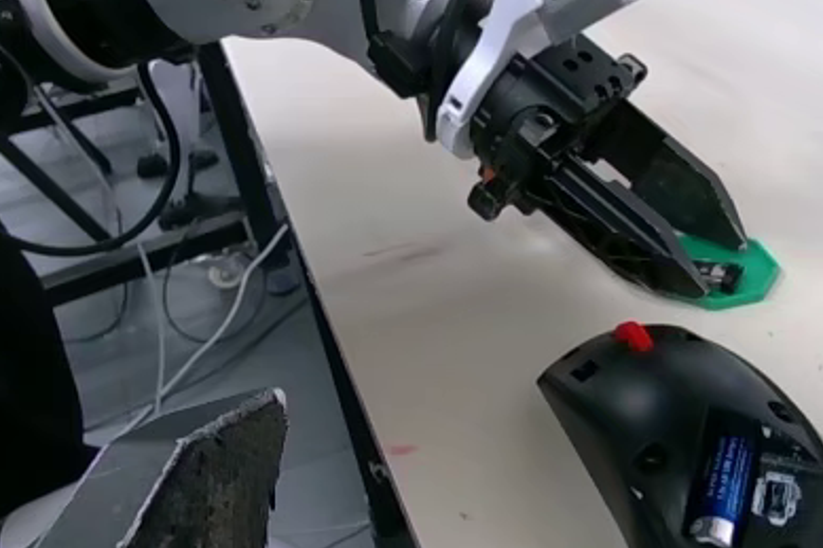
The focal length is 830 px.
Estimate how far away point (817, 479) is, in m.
0.214
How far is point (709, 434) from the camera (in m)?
0.221
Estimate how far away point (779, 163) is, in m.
0.370
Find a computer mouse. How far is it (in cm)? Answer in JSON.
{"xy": [711, 472], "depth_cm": 21.4}
